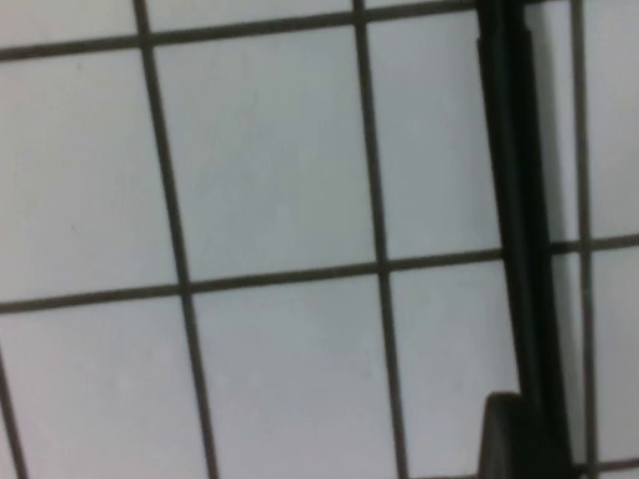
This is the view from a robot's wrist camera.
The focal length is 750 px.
Q1. What's the camera depth reading for the point at (25,60)?
A) 97 mm B) 250 mm C) 155 mm
A1. C

Q2. what is distance of the pen near (515,179) to the camera
A) 168 mm B) 111 mm
A2. A

Q3. Along the viewing direction, how far away is the point at (16,201)?
A) 162 mm B) 76 mm
A3. A

Q4. From where this photo was taken, how far away is the point at (592,180)?
A) 286 mm B) 170 mm C) 484 mm D) 817 mm
A4. B

Q5. Please compute the straight-line distance between the pen near (515,179) and the point at (222,45).
A) 149 mm B) 70 mm C) 33 mm
A5. B

Q6. Estimate depth: the point at (159,61).
A) 74 mm B) 157 mm
A6. B

